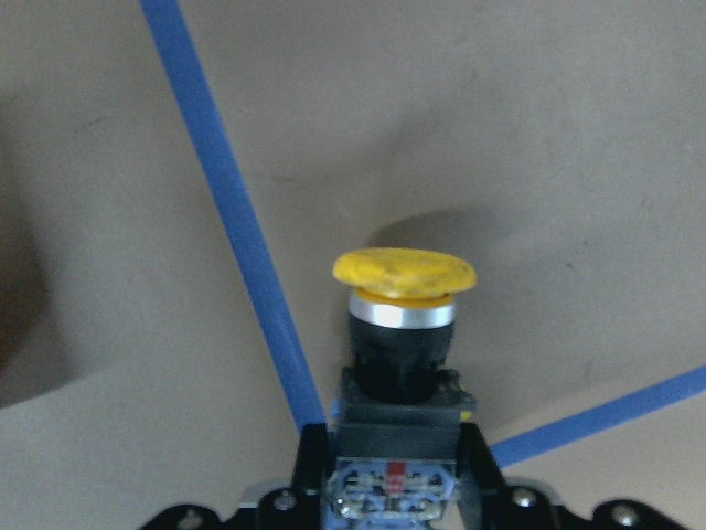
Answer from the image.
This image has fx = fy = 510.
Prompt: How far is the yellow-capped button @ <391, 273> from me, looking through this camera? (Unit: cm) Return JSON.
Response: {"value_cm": 13.5}

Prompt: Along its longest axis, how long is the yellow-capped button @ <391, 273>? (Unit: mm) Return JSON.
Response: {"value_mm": 40}

